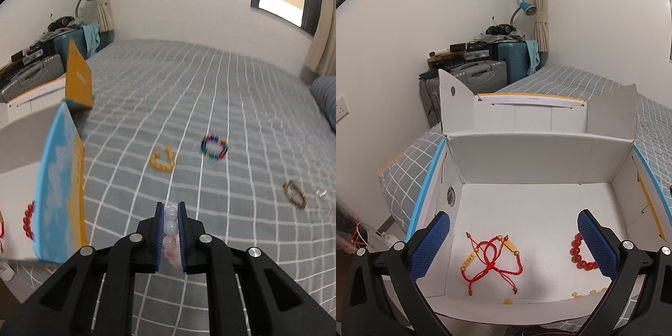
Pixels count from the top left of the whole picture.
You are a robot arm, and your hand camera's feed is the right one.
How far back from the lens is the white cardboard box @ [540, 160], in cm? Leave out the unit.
26.5
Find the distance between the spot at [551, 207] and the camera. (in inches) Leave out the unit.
10.8
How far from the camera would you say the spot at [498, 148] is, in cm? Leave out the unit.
25.0
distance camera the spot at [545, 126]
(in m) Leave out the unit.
0.439
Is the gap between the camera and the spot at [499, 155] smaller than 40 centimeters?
Yes
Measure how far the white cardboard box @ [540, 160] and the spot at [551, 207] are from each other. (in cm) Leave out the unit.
8.8
